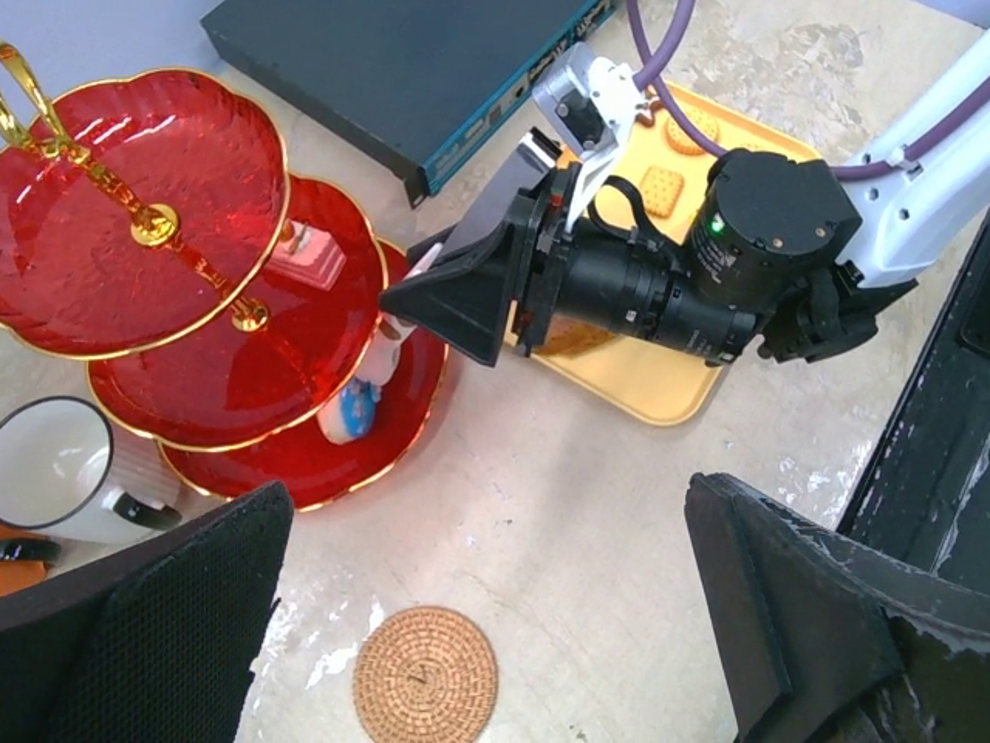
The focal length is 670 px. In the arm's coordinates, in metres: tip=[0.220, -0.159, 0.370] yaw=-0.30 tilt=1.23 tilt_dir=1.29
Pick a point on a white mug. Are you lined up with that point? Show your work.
White mug: at (75, 480)
Where the gripper would land if lowered straight down: (542, 608)
Offset right in the image ≈ -0.308 m
Offset up in the image ≈ 0.071 m
Image right, in the arm's axes = (cos(yaw), sin(yaw)) = (cos(-0.30), sin(-0.30)) = (0.955, -0.296)
Image up, in the arm's axes = (-sin(yaw), cos(yaw)) = (0.296, 0.955)
Move = offset right × image right + offset up × image up = -0.308 × (0.955, -0.296) + 0.071 × (0.296, 0.955) = (-0.273, 0.159) m
Target = tip + move = (0.220, -0.159) + (-0.273, 0.159) = (-0.053, 0.000) m
Length of the move = √((-0.273)² + 0.159²) = 0.316 m
Lined up (within 0.02 m)? 0.316 ≥ 0.02, so no
